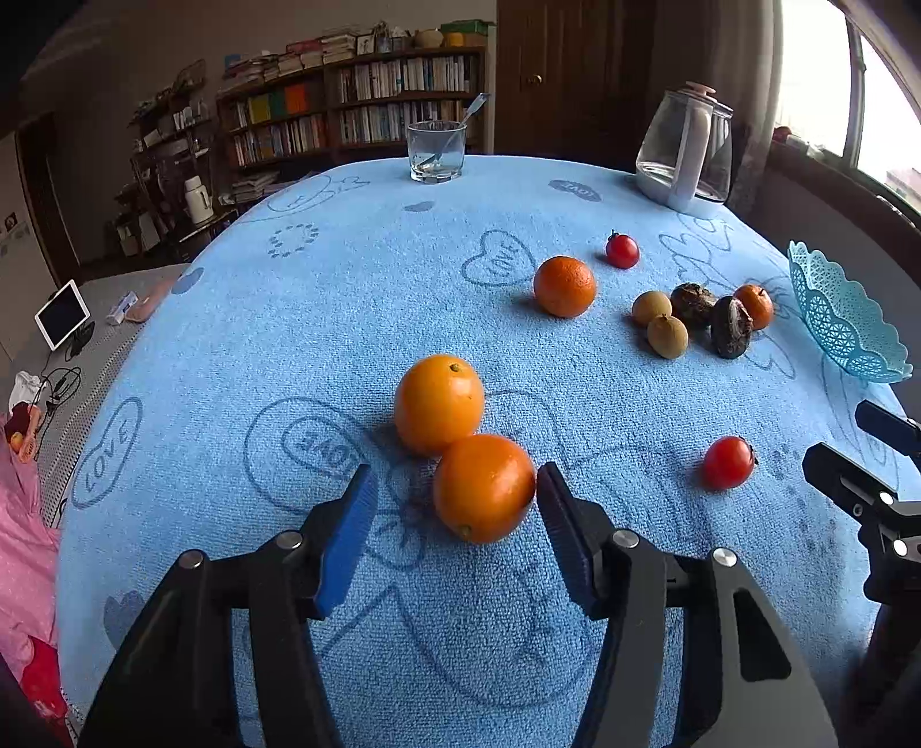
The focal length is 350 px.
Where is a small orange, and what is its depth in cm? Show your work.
Pixel: (484, 476)
Opposite edges: (438, 465), (528, 510)
Apparent span = √((528 − 438)² + (510 − 465)²) = 101 px
Actual span ≈ 3.4 cm
Depth = focal length × actual span / apparent span = 350 × 3.4 / 101 = 11.8 cm
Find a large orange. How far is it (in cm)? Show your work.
Pixel: (439, 396)
Opposite edges: (396, 428), (477, 376)
Apparent span = √((477 − 396)² + (428 − 376)²) = 96 px
Actual span ≈ 3.7 cm
Depth = focal length × actual span / apparent span = 350 × 3.7 / 96 = 13.5 cm
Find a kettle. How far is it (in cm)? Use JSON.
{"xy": [685, 152], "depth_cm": 29.4}
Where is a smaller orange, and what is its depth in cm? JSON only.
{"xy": [564, 281], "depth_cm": 19.5}
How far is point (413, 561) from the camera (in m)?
0.117
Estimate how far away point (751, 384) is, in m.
0.177
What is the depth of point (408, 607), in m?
0.104
